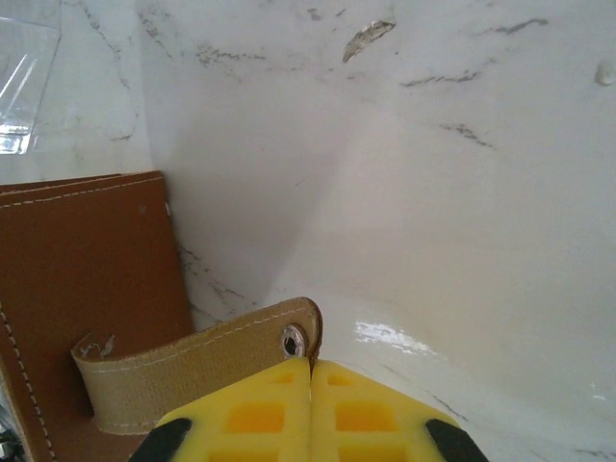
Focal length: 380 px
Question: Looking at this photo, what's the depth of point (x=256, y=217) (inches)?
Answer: 5.0 inches

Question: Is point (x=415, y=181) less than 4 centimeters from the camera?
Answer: no

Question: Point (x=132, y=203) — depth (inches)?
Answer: 5.2 inches

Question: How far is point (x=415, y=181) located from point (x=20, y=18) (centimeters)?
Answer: 22.6 centimeters

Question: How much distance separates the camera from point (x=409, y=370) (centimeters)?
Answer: 10.5 centimeters

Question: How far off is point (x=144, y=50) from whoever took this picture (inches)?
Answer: 5.6 inches

